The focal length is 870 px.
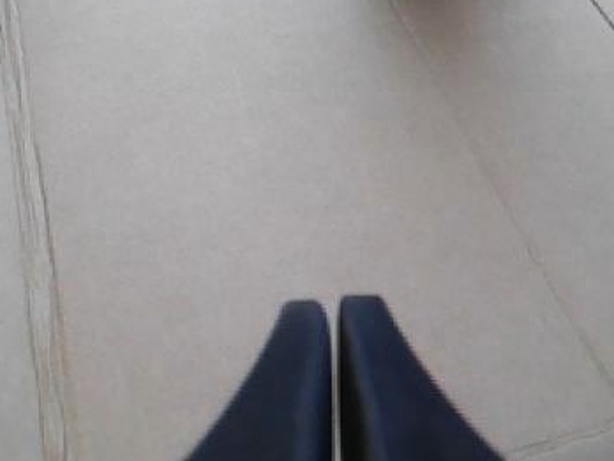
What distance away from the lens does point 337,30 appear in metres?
0.401

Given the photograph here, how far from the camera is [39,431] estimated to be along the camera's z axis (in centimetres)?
28.5

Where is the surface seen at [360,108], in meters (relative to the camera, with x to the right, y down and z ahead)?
(0.023, -0.053, 0.373)

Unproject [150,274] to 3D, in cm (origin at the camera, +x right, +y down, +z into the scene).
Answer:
(-5.6, 1.6, 31.9)

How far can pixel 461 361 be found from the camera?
0.305 meters

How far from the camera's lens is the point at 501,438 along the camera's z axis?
29.0 cm

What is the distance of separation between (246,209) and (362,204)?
0.149 ft

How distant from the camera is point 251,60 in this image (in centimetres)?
38.7

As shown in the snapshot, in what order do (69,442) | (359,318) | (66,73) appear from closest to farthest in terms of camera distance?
(359,318)
(69,442)
(66,73)

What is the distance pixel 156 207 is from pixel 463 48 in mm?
163

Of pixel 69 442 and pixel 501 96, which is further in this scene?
pixel 501 96

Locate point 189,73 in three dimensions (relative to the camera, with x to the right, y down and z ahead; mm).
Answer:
(-52, -69, 380)

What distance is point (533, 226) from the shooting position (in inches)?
13.38

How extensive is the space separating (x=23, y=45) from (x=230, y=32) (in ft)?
0.300

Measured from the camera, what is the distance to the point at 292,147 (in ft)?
1.172

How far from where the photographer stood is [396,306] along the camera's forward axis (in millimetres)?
316

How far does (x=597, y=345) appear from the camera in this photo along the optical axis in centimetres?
31.1

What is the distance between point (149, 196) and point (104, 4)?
0.118 m

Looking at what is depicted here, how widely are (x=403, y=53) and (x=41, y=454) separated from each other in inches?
8.87

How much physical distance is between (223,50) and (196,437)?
0.179m

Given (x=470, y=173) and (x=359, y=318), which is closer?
(x=359, y=318)

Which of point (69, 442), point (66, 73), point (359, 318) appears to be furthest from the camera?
point (66, 73)
